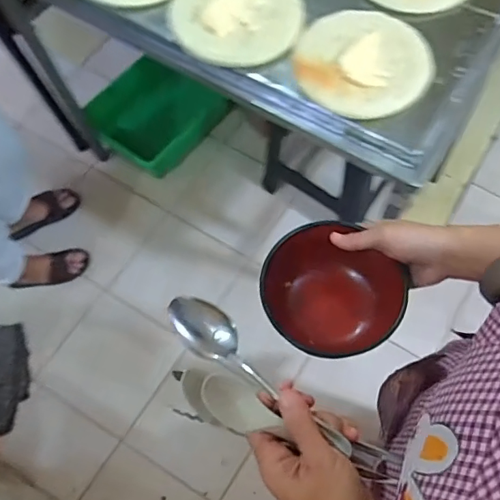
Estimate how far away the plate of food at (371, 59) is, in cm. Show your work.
Opposite edges: (291, 65), (435, 65)
Actual size ≈ 21.5 cm
Size in pixels = 435 - 291 = 144 px
Focal length ≈ 500 px
Depth = focal length · actual size / size in pixels = 500 · 21.5 / 144 = 74.7 cm
